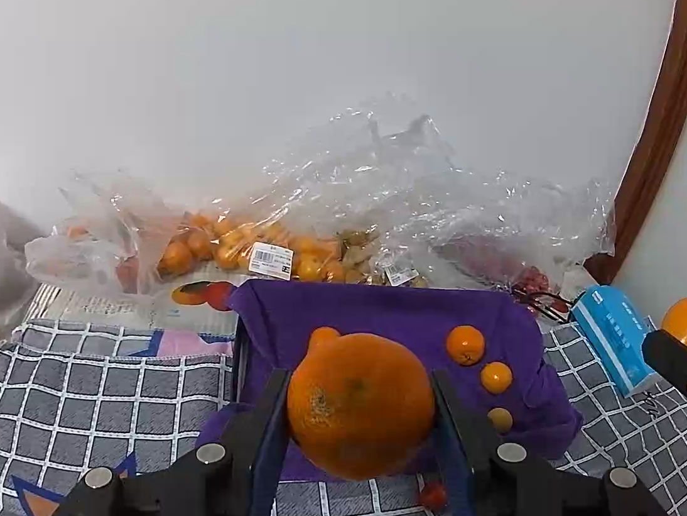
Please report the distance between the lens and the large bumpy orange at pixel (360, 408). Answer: 92 millimetres
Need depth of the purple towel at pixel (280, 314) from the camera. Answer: 411 millimetres
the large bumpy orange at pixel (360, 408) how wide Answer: 39 millimetres
